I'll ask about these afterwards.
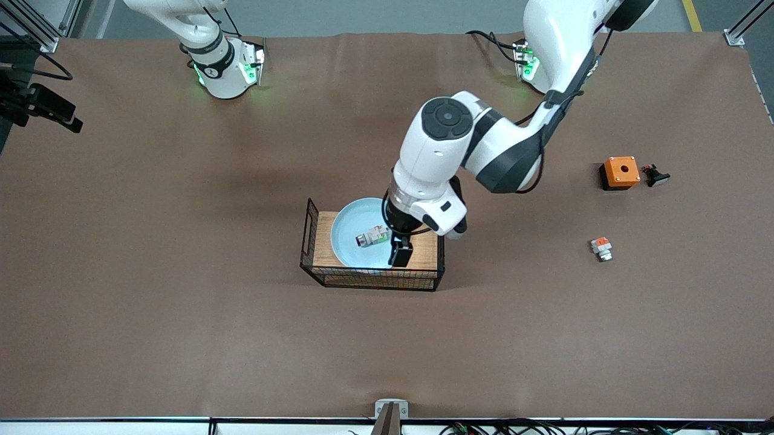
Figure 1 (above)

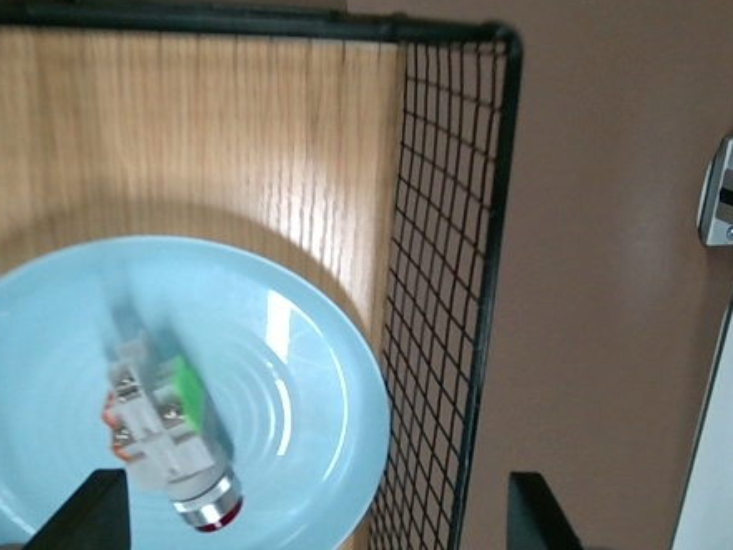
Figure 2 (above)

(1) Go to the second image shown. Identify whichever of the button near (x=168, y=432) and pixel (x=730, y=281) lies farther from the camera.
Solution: Pixel (x=730, y=281).
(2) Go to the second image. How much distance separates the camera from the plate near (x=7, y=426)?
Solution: 257 millimeters.
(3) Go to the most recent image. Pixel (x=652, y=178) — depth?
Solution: 457 millimeters.
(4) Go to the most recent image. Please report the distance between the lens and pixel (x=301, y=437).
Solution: 284 millimeters.
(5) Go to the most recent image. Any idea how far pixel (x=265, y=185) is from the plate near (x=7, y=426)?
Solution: 143 millimeters.
